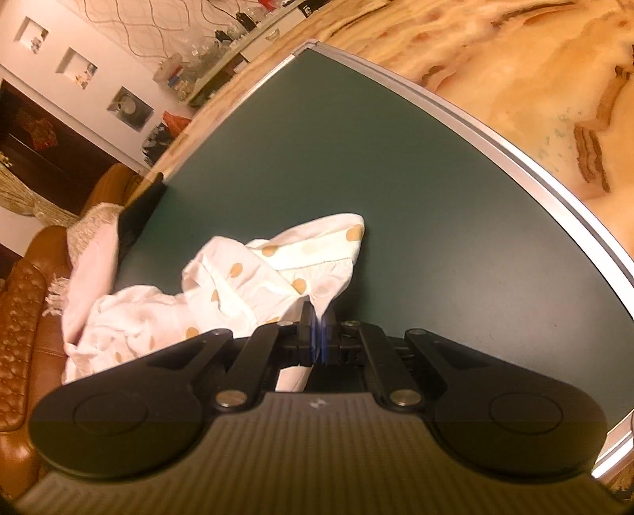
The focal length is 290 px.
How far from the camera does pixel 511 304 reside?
0.323 feet

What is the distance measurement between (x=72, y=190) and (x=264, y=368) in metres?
3.031

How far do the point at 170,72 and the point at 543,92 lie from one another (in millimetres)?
2158

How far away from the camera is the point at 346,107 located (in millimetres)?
219

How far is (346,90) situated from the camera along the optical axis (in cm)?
23.3

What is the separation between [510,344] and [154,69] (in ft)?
7.870

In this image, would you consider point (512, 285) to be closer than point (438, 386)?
No

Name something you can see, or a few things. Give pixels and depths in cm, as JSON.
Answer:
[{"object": "dotted garment", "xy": [253, 277], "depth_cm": 16.9}, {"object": "green table", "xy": [396, 178], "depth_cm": 15.8}]

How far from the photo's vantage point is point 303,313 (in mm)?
119

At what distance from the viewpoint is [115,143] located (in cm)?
185.8

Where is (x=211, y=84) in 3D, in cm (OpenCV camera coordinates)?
(-73.3, -112.4, 164.8)

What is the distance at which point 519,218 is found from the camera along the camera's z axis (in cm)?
10.8

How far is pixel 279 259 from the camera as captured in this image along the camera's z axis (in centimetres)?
16.9

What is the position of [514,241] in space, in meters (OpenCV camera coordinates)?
(0.082, -0.005, 0.106)

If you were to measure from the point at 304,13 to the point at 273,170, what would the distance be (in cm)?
181.8

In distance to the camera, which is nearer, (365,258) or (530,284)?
(530,284)

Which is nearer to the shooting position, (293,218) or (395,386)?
(395,386)

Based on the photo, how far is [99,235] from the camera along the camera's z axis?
536 mm
